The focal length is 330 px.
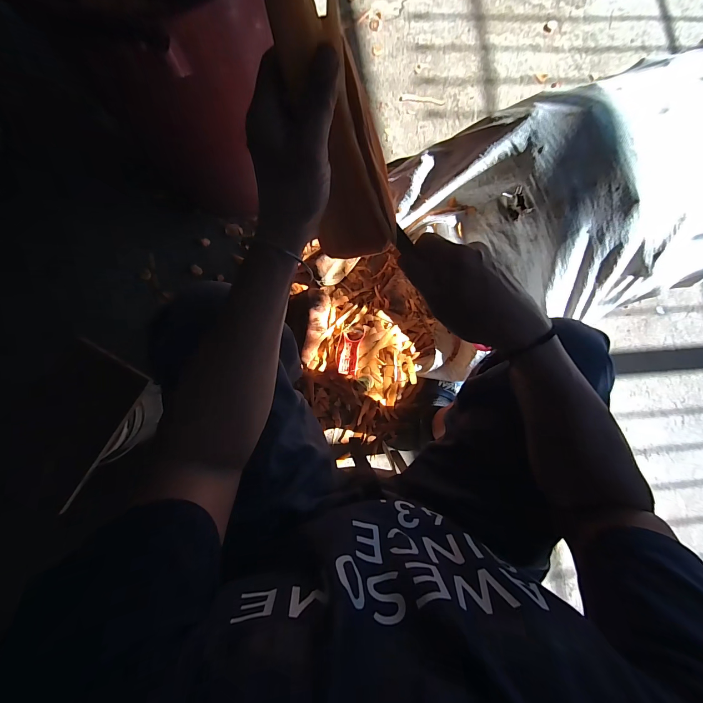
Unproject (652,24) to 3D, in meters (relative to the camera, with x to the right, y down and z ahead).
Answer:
(0.971, -1.057, 1.053)

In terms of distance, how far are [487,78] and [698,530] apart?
147.6 centimetres

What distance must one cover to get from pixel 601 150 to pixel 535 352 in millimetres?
638

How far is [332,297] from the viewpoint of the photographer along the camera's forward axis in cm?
86.8

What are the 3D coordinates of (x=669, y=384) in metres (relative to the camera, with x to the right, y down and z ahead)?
(0.951, 0.099, 0.973)

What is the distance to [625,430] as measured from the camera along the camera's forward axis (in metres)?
0.96

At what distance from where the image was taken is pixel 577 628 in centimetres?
20.9

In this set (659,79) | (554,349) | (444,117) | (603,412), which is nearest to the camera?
(554,349)

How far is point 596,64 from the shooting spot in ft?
3.36

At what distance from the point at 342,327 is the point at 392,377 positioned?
18.2cm

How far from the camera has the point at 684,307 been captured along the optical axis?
988mm

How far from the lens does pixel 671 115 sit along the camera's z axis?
62.5cm

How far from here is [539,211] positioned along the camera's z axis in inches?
27.55

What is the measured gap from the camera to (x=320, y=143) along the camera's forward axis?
24.1cm

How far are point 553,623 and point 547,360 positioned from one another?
189 millimetres

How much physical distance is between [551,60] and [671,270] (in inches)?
30.80

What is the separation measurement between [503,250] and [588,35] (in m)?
0.89

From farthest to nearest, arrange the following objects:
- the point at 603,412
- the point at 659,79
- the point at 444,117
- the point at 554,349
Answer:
the point at 444,117
the point at 659,79
the point at 603,412
the point at 554,349

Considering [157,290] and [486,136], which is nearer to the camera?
[486,136]

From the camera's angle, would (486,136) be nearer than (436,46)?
Yes

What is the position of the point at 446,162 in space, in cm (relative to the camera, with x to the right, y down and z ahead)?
(22.4, -44.6, 77.0)

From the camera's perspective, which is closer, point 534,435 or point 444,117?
point 534,435

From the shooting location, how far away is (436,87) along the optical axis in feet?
3.17
